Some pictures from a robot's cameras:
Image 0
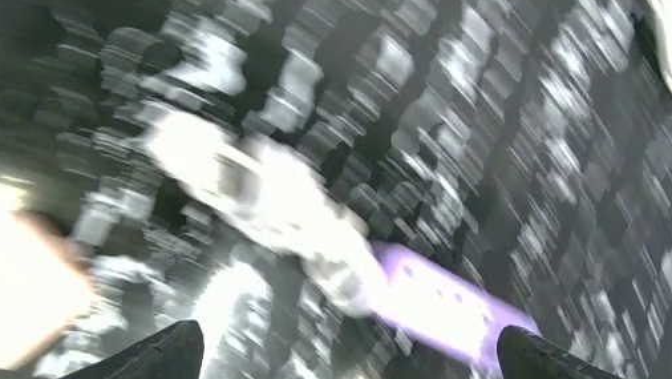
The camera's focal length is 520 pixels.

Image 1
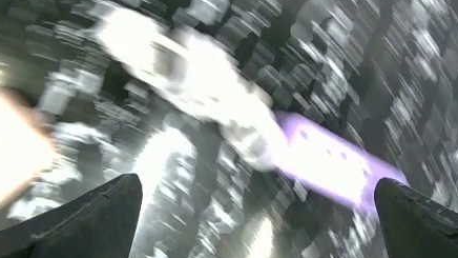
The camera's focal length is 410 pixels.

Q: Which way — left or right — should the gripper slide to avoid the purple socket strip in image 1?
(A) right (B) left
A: B
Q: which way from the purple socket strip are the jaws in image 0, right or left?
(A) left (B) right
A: A
